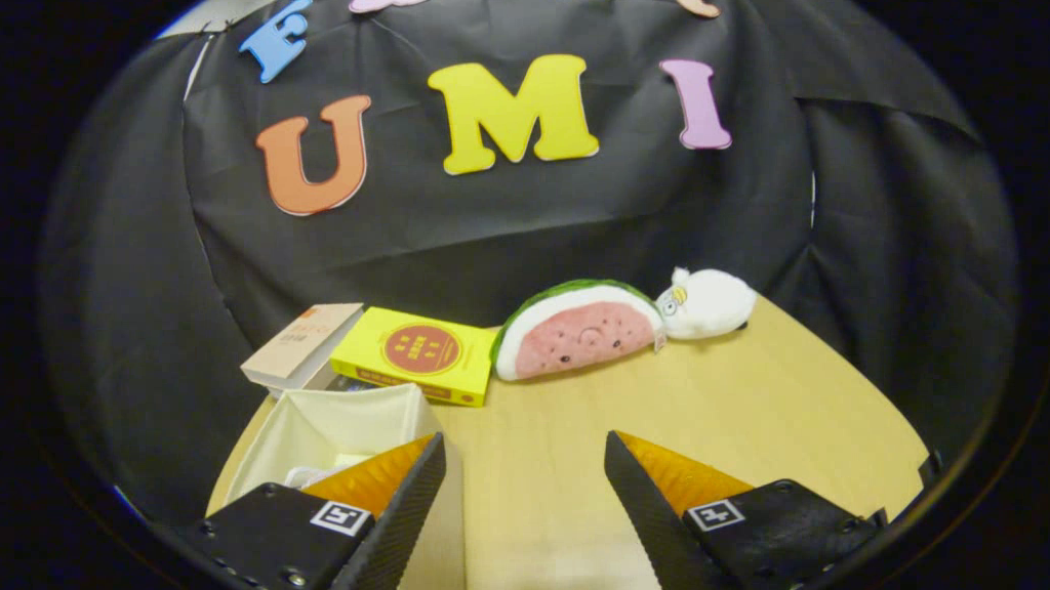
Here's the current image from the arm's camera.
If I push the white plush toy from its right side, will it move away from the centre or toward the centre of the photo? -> Toward the centre.
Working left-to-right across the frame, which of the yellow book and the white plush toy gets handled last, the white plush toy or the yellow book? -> The white plush toy.
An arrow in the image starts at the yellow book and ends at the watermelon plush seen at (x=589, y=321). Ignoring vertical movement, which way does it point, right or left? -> Right.
